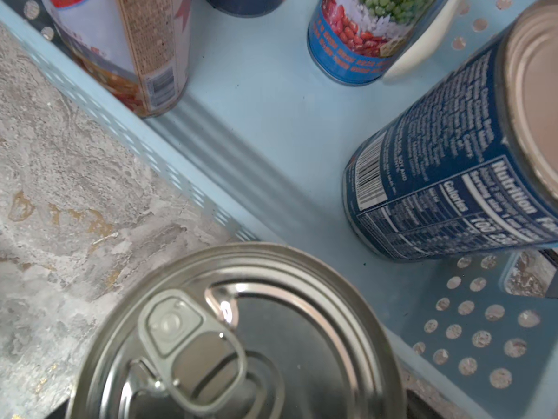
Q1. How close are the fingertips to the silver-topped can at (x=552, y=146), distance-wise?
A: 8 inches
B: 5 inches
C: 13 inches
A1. B

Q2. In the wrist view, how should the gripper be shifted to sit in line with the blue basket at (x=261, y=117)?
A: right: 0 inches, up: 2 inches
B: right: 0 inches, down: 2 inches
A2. A

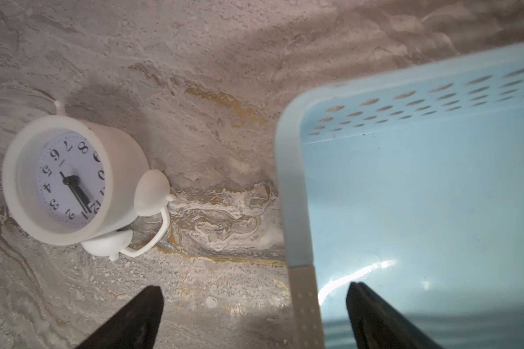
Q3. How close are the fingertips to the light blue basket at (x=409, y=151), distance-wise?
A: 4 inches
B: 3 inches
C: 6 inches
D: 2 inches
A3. C

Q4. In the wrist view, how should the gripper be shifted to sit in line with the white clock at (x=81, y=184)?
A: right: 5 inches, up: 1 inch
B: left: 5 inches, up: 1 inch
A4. B

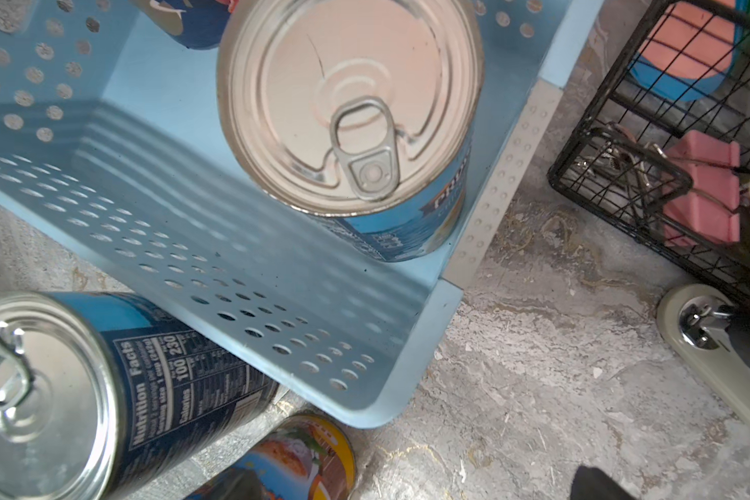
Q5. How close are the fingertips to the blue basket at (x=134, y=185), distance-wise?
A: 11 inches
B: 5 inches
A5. A

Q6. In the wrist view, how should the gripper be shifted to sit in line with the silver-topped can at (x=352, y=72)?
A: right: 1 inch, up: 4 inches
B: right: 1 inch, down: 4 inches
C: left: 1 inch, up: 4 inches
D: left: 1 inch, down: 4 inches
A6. C

